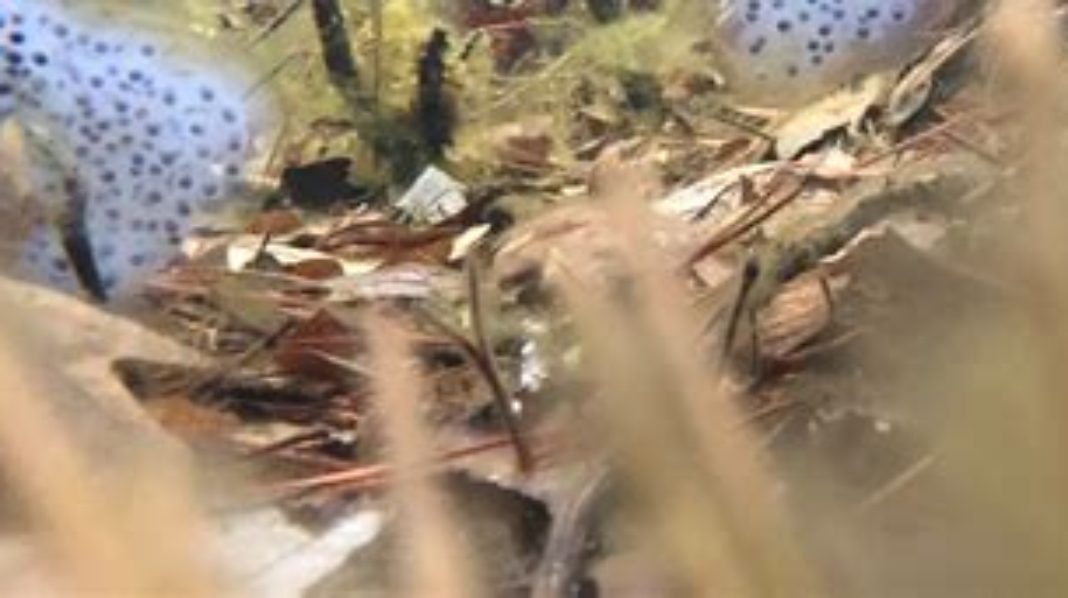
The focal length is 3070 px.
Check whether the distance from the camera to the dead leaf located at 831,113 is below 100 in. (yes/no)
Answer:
Yes.
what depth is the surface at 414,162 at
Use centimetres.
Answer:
120.9
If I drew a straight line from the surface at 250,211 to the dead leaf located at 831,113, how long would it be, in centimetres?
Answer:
23.0
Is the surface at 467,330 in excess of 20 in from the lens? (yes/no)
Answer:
Yes.
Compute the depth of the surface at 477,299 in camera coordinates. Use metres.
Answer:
1.109
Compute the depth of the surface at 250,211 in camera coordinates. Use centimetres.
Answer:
119.3
